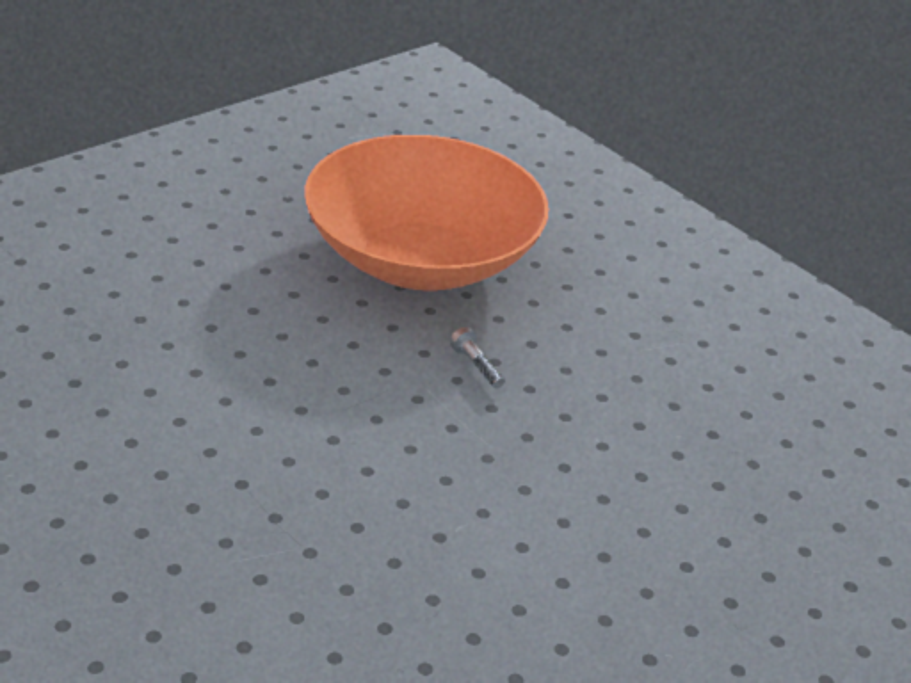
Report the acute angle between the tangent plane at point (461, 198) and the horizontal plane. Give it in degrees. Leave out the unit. 43
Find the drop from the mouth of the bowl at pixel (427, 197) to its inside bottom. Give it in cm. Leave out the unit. 3
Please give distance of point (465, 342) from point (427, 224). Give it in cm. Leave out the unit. 8
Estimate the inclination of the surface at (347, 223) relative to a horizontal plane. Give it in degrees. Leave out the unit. 41
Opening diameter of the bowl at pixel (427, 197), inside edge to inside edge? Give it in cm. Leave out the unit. 9
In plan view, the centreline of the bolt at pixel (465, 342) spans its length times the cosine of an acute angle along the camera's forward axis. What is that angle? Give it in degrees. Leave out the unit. 33
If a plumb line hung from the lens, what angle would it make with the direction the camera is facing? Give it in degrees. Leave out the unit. 52
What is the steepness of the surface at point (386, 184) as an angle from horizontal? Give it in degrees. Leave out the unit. 46
